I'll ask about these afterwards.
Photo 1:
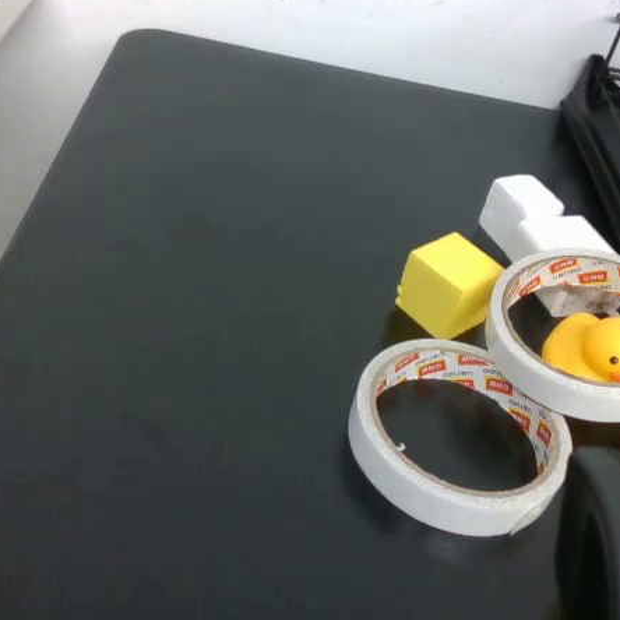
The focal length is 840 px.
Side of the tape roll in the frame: right.
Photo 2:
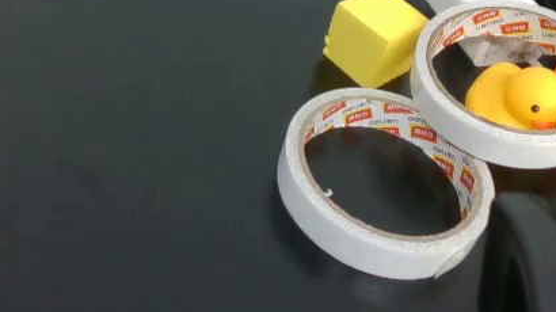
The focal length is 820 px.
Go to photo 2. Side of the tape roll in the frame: right.
